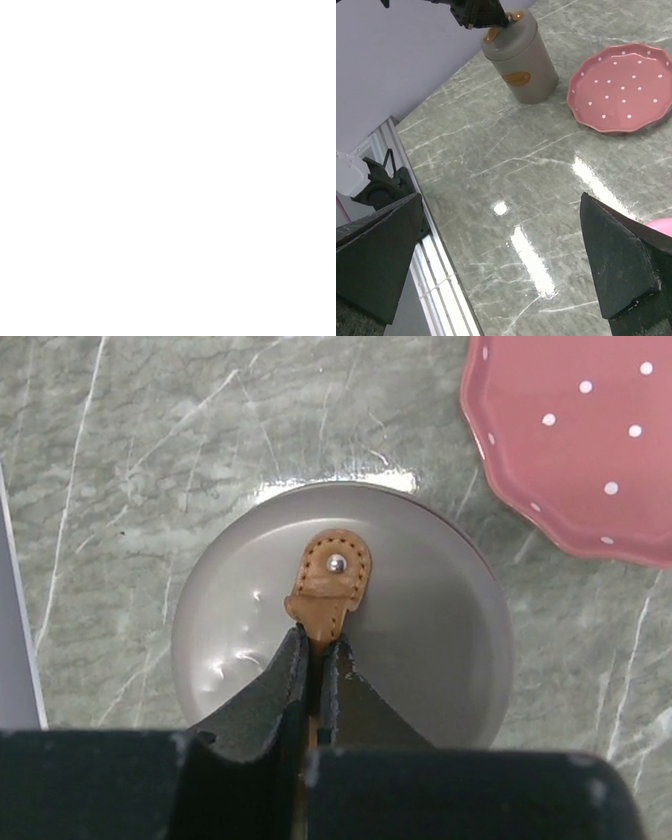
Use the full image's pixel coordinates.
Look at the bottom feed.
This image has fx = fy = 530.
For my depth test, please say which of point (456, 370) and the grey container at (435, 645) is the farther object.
Point (456, 370).

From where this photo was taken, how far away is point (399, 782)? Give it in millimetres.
~32 mm.

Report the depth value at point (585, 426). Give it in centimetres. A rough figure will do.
~28 cm.

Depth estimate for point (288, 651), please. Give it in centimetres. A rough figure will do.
~13 cm.

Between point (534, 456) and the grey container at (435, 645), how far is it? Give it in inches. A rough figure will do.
~7 in.

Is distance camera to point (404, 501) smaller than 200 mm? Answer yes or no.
Yes.

